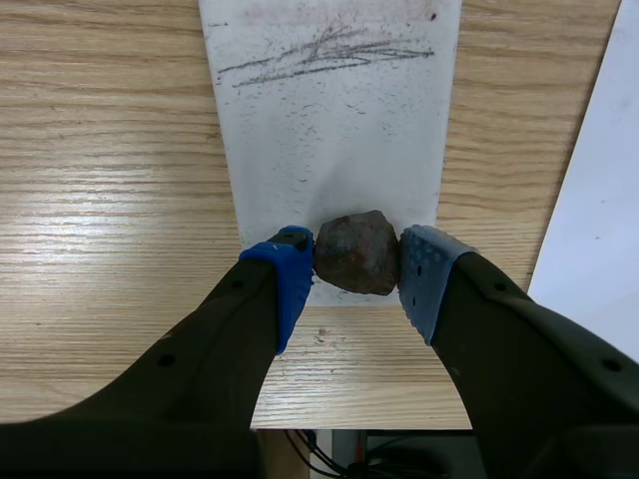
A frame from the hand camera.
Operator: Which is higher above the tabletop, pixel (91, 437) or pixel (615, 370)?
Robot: Pixel (91, 437)
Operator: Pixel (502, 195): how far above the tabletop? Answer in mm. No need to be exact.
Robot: 0 mm
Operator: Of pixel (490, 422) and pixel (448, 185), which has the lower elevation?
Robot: Pixel (448, 185)
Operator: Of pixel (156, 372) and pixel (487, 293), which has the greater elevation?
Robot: Pixel (156, 372)
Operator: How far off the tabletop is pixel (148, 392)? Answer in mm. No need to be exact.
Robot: 75 mm
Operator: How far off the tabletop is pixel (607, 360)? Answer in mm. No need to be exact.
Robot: 68 mm
